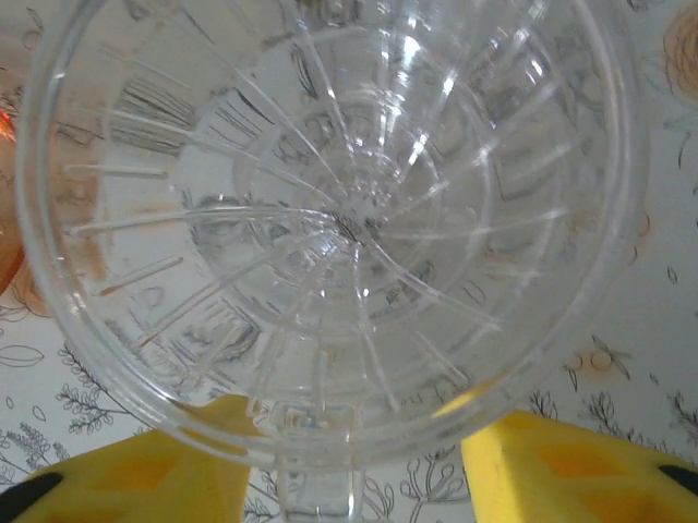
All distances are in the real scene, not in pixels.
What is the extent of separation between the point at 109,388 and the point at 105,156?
89 millimetres

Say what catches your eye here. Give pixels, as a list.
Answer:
- clear ribbed glass dripper (338, 217)

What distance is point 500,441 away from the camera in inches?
2.86

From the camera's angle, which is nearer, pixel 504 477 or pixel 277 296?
pixel 504 477

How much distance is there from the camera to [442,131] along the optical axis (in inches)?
5.88

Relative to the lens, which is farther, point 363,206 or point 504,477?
point 363,206

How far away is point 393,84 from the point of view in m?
0.153

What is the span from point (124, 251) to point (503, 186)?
0.460 feet

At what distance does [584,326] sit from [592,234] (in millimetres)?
30

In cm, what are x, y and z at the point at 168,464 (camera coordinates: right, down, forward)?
(-3.1, 3.4, 7.0)

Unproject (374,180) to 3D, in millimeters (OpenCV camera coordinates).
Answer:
(8, -29, 151)

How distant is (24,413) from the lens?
0.532 ft

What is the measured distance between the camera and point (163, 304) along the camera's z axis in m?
0.158

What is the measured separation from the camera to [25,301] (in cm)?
16.5

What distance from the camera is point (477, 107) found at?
0.148m

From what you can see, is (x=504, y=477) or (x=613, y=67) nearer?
(x=504, y=477)

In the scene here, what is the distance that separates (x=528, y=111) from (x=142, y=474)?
15.0 cm

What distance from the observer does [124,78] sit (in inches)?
6.53
